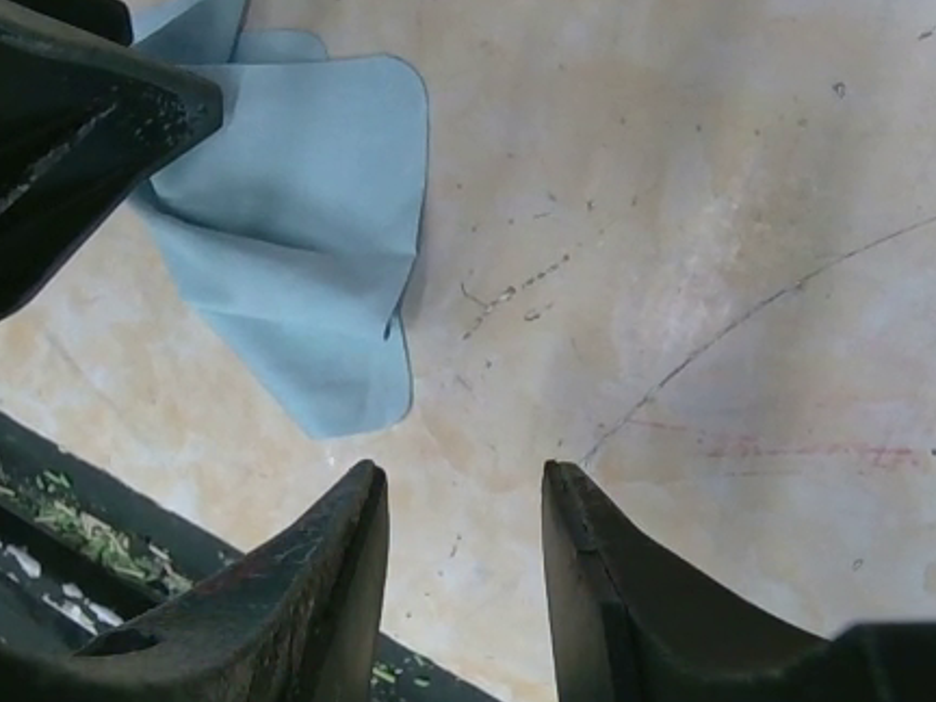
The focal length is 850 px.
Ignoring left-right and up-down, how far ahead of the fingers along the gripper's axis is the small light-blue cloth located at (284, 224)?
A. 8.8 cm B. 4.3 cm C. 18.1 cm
A.
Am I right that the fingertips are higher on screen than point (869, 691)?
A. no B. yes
B.
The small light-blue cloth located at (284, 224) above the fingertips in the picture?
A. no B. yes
B.
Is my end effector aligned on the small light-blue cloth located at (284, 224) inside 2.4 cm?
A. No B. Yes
A.
